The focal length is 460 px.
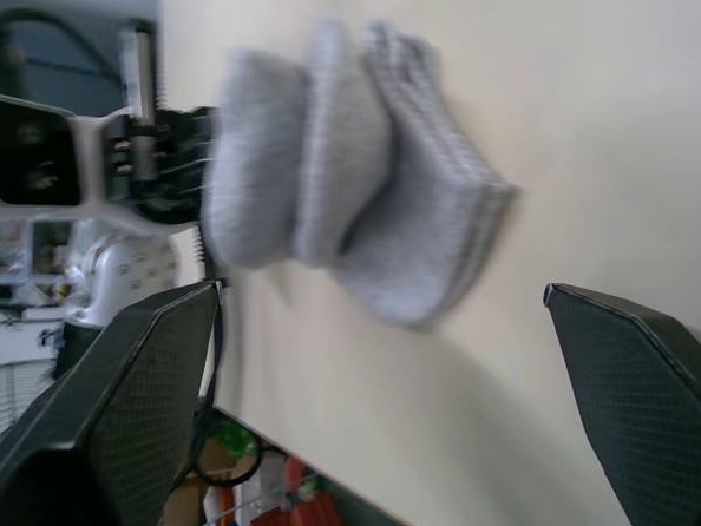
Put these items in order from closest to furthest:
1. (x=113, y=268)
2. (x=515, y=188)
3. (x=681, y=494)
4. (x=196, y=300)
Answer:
(x=681, y=494) < (x=196, y=300) < (x=515, y=188) < (x=113, y=268)

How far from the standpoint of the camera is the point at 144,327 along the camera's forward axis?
6.9 cm

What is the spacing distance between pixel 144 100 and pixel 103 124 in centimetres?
2.1

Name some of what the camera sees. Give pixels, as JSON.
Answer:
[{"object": "socks", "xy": [345, 191]}]

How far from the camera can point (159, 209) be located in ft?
0.740

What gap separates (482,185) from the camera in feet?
0.413

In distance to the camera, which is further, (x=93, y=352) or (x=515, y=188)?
(x=515, y=188)

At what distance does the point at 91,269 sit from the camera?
28.9 centimetres

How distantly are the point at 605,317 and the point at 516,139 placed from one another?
61mm

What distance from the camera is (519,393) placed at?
4.83 inches

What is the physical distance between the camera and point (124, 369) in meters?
0.062

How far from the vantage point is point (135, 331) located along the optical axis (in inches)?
2.71

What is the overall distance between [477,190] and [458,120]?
26 mm

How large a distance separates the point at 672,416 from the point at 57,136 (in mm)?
227

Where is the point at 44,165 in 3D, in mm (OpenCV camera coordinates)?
(-128, -41, 193)

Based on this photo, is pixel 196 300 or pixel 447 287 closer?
pixel 196 300

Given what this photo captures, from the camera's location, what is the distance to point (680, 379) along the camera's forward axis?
6.1cm

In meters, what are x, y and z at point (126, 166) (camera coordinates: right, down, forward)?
(-0.103, -0.044, 0.212)
